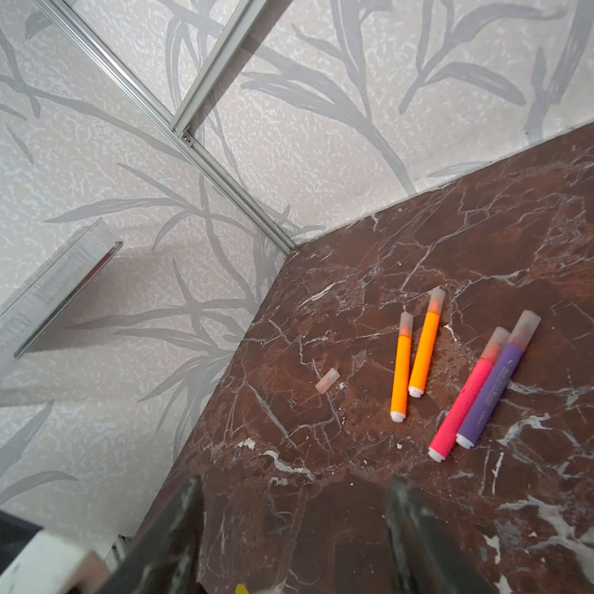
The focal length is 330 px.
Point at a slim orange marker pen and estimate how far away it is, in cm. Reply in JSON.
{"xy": [401, 370], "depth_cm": 38.2}
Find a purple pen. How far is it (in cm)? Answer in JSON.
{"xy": [495, 385], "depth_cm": 29.7}
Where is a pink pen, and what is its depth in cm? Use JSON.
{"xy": [467, 396], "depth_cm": 30.8}
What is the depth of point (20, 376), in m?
0.598
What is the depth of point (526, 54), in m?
0.427
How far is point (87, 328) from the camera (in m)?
0.666
